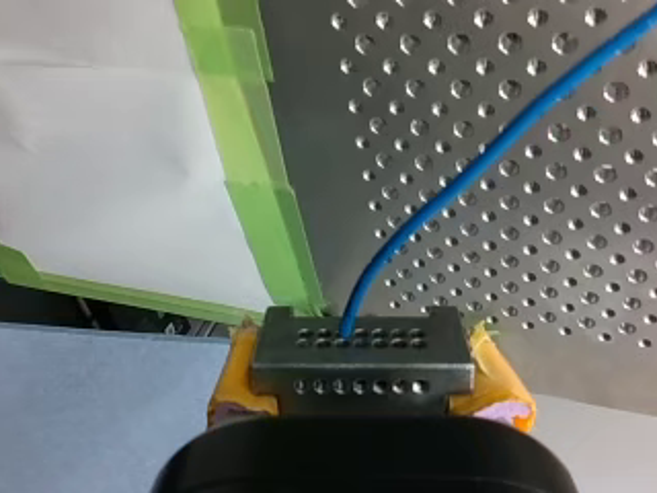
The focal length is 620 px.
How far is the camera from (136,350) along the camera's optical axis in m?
0.500

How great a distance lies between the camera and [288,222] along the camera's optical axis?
1.198ft

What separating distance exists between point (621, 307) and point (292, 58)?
0.207 meters

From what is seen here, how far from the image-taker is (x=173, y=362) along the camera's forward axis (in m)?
0.498

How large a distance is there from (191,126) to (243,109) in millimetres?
39

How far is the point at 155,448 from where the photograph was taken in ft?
1.850

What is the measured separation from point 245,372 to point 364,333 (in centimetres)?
2.4

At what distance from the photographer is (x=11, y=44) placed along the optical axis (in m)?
0.363

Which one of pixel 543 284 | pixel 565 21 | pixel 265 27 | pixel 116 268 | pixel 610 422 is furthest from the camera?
pixel 116 268

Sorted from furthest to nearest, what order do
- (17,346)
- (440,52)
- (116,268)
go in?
(17,346) → (116,268) → (440,52)

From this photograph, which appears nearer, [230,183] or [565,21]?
[565,21]

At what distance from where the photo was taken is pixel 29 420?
1.872 feet

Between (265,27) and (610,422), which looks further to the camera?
(610,422)

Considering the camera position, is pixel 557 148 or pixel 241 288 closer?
pixel 557 148

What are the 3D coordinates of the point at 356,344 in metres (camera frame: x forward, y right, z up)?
(0.116, 0.005, -0.018)

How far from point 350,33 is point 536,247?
0.456ft

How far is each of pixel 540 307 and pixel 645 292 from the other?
0.177 feet

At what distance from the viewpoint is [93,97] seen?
0.363 metres

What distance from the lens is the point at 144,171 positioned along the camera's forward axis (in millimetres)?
388

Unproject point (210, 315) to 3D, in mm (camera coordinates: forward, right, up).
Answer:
(486, -92, -54)

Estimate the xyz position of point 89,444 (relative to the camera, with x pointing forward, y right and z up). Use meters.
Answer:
(0.576, -0.220, -0.183)

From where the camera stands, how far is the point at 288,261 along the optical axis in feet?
1.284

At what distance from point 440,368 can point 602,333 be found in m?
0.262
